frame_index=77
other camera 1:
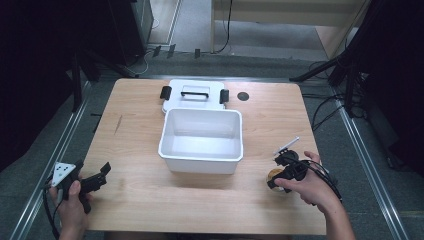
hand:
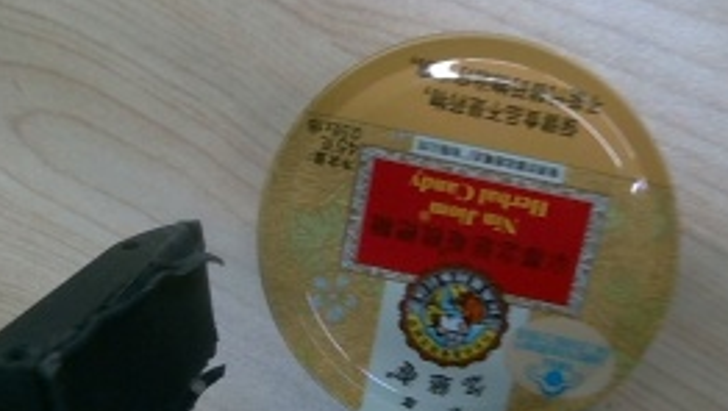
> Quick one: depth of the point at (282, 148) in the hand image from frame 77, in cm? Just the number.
9.9
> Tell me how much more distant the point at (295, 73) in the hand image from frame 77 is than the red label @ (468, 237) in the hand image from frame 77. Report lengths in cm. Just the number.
2.3
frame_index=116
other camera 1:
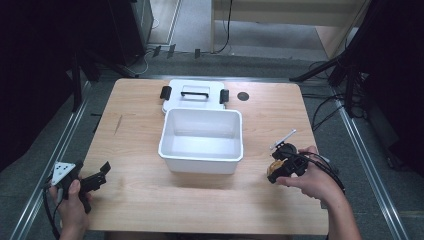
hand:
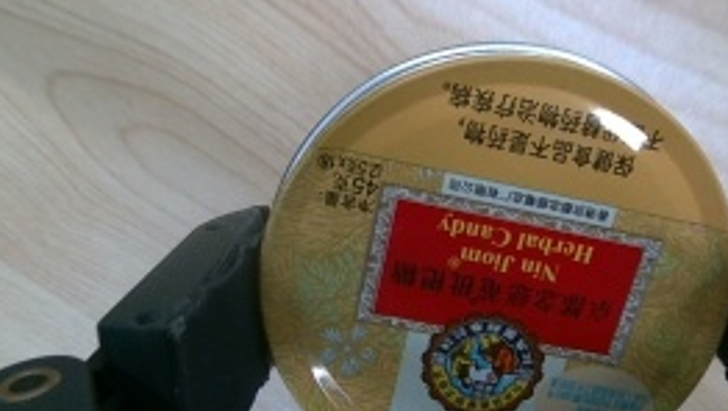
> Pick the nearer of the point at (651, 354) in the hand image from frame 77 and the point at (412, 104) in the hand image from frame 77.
point at (412, 104) in the hand image from frame 77
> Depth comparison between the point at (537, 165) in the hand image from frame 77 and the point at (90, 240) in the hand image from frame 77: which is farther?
point at (90, 240) in the hand image from frame 77
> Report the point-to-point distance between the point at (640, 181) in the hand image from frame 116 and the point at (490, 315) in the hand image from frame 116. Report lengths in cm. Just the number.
2.5
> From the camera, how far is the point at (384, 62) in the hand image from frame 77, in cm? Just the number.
9.5
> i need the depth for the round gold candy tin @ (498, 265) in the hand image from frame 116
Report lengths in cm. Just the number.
7.3
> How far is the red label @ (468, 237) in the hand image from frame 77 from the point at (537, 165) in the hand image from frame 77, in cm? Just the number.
1.6
